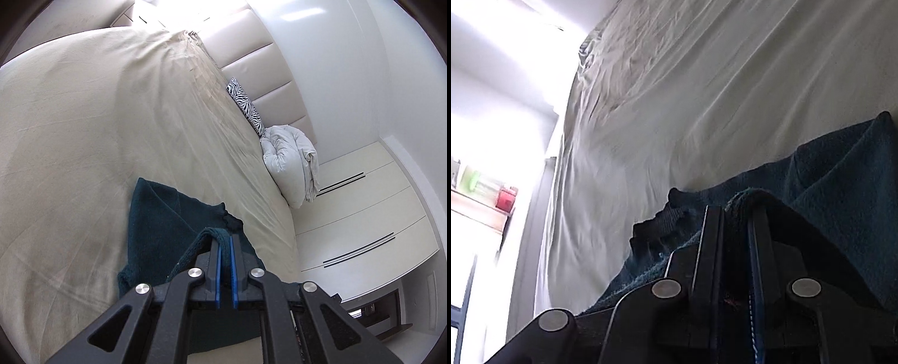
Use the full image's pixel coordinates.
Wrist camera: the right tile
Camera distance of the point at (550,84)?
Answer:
Around 211.0 cm
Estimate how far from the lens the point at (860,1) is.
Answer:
Around 26.7 cm
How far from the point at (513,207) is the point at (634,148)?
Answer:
Around 213.5 cm
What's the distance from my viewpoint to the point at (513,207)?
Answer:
Around 243.8 cm
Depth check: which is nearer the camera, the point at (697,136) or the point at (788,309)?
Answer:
The point at (788,309)
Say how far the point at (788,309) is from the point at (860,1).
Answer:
Around 29.8 cm
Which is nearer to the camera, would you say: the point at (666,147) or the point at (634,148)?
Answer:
The point at (666,147)
